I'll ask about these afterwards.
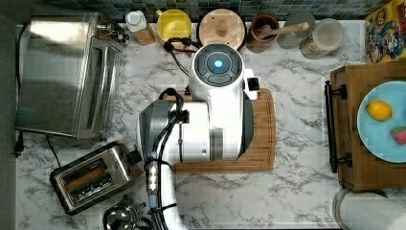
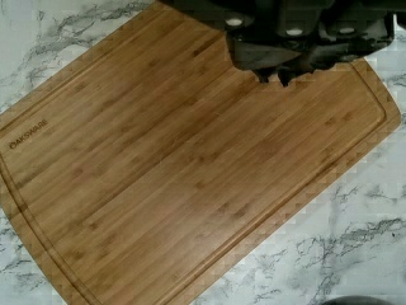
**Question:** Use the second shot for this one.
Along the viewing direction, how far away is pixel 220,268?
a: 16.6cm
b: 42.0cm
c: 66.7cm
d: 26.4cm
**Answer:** b

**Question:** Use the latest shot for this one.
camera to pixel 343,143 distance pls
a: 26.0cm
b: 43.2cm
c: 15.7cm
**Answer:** b

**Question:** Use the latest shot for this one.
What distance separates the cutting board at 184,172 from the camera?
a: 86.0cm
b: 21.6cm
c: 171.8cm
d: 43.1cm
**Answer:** d

